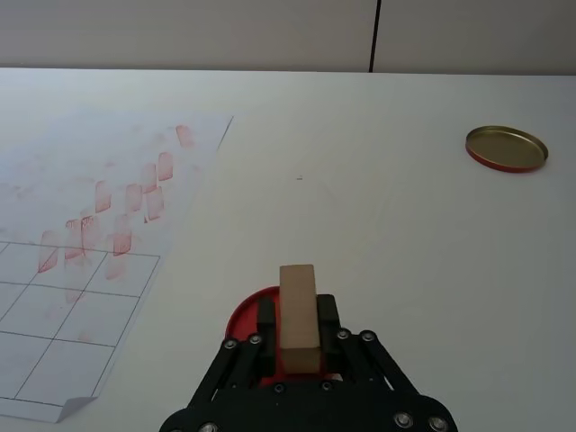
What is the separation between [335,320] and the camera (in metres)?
0.15

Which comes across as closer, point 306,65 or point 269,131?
point 269,131

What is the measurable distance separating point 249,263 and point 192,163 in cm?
12.1

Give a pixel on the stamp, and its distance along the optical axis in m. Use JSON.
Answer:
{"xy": [297, 301], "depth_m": 0.163}

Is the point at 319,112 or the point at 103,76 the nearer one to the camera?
the point at 319,112

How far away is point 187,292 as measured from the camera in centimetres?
22.9

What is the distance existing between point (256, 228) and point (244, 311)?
0.07 meters

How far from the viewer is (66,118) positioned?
37.0 centimetres

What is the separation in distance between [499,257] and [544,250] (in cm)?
3.2

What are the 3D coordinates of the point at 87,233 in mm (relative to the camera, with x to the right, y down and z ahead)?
(-150, 13, 265)

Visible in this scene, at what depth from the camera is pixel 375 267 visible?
0.23 metres

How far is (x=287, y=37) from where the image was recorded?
407 mm

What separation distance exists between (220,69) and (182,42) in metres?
0.05

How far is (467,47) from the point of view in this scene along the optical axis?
0.39 m

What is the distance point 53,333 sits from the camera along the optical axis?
212 millimetres

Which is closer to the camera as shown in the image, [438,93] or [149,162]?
[149,162]

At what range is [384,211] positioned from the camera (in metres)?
0.27

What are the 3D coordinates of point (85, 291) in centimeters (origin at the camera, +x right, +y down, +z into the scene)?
(-13.3, 5.0, 23.2)
